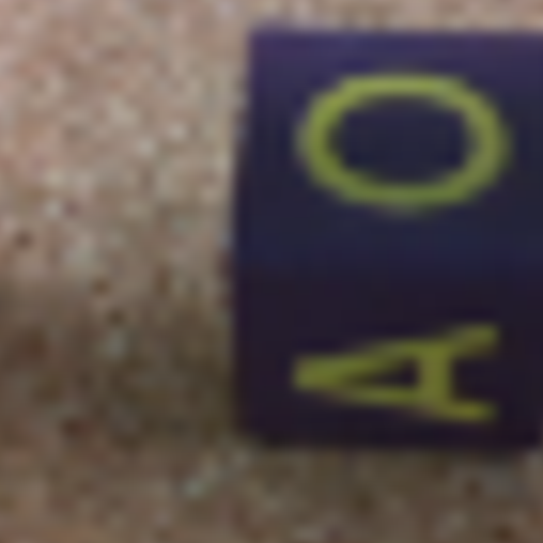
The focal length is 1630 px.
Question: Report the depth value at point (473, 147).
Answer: About 0.170 metres.

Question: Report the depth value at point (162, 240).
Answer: About 0.208 metres.

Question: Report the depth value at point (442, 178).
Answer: About 0.168 metres.

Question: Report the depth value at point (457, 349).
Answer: About 0.172 metres.

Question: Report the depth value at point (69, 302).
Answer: About 0.202 metres.

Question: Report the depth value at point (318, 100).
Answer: About 0.175 metres.

